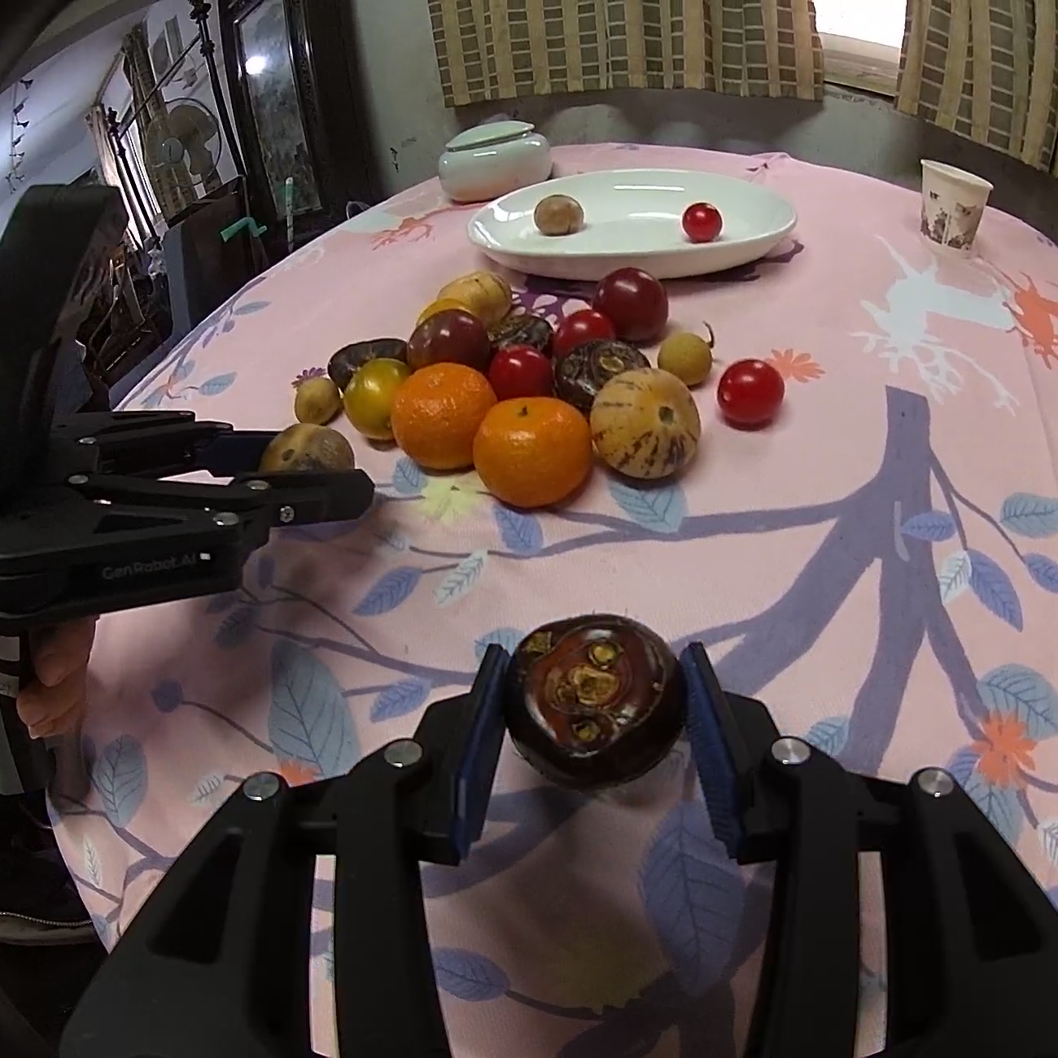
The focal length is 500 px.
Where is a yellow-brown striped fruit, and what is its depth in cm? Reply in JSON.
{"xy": [644, 413], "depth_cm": 17.3}
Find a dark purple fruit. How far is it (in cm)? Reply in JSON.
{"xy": [594, 688], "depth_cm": 10.2}
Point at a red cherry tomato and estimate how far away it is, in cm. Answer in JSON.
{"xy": [752, 391], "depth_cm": 19.6}
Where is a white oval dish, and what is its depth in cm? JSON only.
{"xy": [630, 207], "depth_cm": 38.6}
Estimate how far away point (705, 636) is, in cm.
15.5
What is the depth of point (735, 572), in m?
0.168
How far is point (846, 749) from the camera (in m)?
0.125
